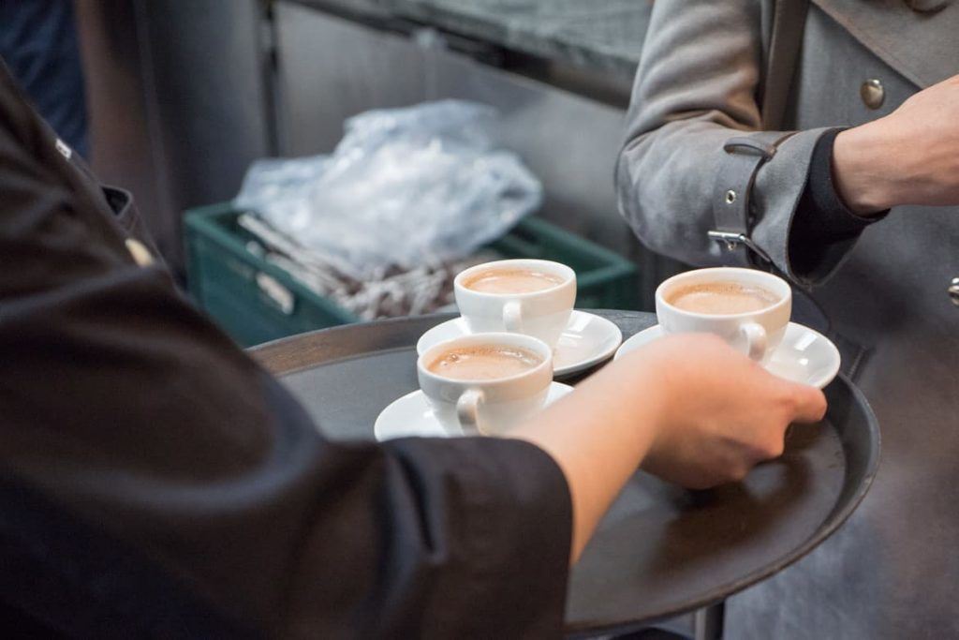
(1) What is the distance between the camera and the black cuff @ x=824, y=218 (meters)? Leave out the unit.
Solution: 1.30
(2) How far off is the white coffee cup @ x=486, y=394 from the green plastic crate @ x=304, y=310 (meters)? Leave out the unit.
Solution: 1.18
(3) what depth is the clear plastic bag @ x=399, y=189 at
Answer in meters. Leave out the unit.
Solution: 2.39
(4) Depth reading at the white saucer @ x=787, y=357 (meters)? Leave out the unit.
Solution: 1.24
